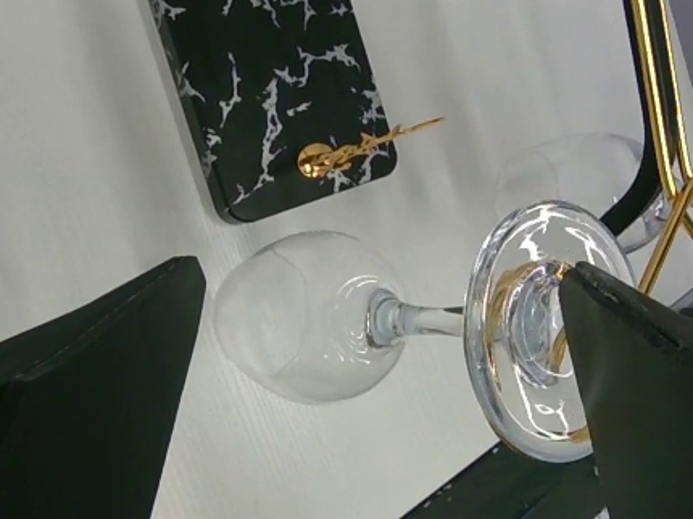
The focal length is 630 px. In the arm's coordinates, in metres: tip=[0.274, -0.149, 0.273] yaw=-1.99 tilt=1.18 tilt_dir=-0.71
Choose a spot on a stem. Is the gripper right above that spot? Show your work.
Stem: at (400, 326)
Spot straight below the gripper: (122, 310)
Offset right in the image ≈ 0.072 m
Offset up in the image ≈ -0.009 m
Image right, in the arm's axes = (cos(yaw), sin(yaw)) = (cos(-1.99), sin(-1.99)) = (-0.407, -0.913)
Image up, in the arm's axes = (-sin(yaw), cos(yaw)) = (0.913, -0.407)
Move = offset right × image right + offset up × image up = 0.072 × (-0.407, -0.913) + (-0.009) × (0.913, -0.407) = (-0.038, -0.062) m
New position = tip + move = (0.274, -0.149) + (-0.038, -0.062) = (0.236, -0.211) m
Length of the move = √((-0.038)² + (-0.062)²) = 0.073 m
Lined up (within 0.02 m)? 0.073 ≥ 0.02, so no
